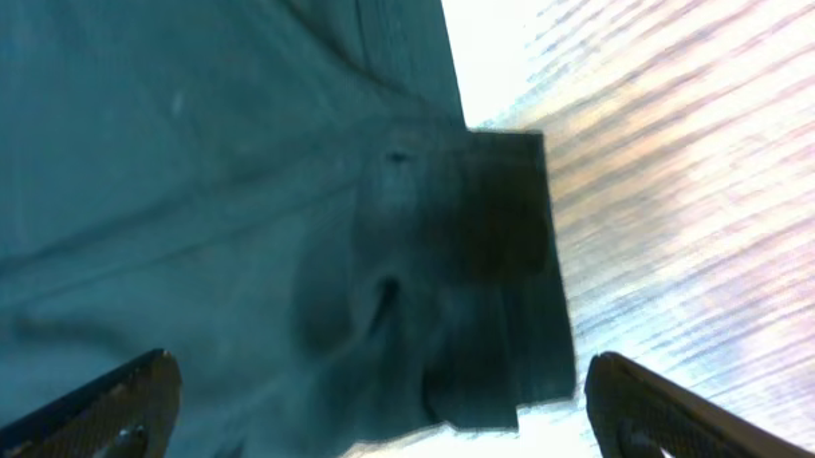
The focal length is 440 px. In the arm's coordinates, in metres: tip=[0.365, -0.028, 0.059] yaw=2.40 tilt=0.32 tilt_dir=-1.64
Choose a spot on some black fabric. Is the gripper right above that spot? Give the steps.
Black fabric: pixel (241, 205)
Where the gripper would land: (420, 276)
Error right in the image ~ -0.073 m
Error up in the image ~ 0.024 m
Image right, in the arm's axes = (cos(yaw), sin(yaw)) = (cos(2.40), sin(2.40)) = (-0.737, 0.675)
Image up, in the arm's axes = (-sin(yaw), cos(yaw)) = (-0.675, -0.737)
Move = error right * image right + error up * image up = -0.073 * (-0.737, 0.675) + 0.024 * (-0.675, -0.737) = (0.038, -0.067) m
Goal = tip + move = (0.365, -0.028) + (0.038, -0.067) = (0.403, -0.095) m
Distance to move = sqrt(0.038**2 + (-0.067)**2) = 0.077 m
Lined up (within 0.02 m)? 0.077 >= 0.02, so no
